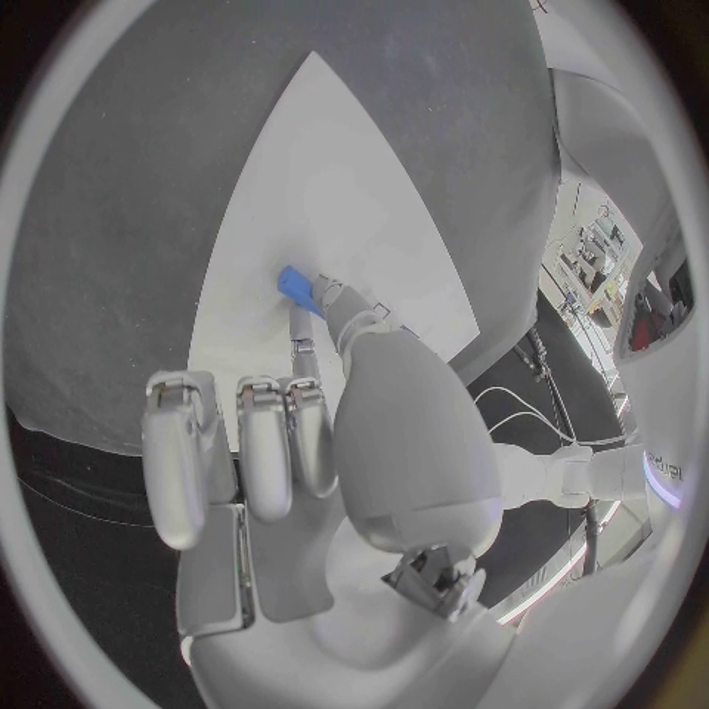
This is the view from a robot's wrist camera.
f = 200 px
How far back from the lens is the spot at pixel <273, 234>? Roughly is fine. Answer in a sentence. The depth of the spot at pixel <273, 234> is 0.10 m.
Please verify whether the lens is less than 0.2 m from the spot at pixel <488, 331>. No
depth of the spot at pixel <226, 269>
Roughly is fine. Answer in a sentence. Measured from the camera, the spot at pixel <226, 269> is 0.10 m away.
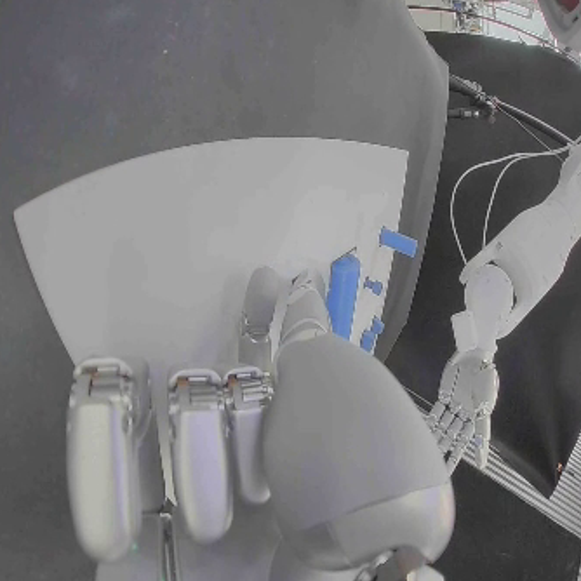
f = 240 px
How far back from the lens is the spot at pixel <181, 214>? Roughly is fine. Answer in a sentence. The depth of the spot at pixel <181, 214> is 0.09 m.
Please verify whether the lens is less than 0.05 m from the spot at pixel <218, 350>. No
depth of the spot at pixel <136, 192>
Roughly is fine. Answer in a sentence. Measured from the camera, the spot at pixel <136, 192> is 0.07 m away.
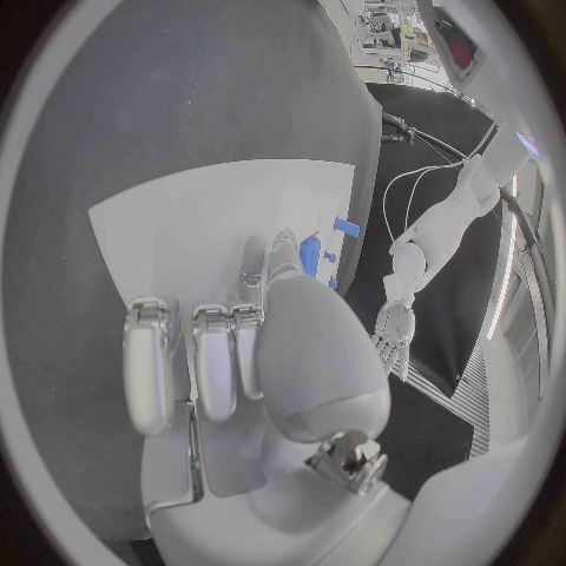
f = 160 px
How far back from the lens is the spot at pixel <295, 146>? Roughly is fine. Answer in a sentence. The depth of the spot at pixel <295, 146> is 0.14 m.
Please verify whether the lens is less than 0.2 m from the spot at pixel <165, 226>. Yes
depth of the spot at pixel <403, 415>
Roughly is fine. Answer in a sentence. Measured from the camera, the spot at pixel <403, 415> is 0.65 m away.
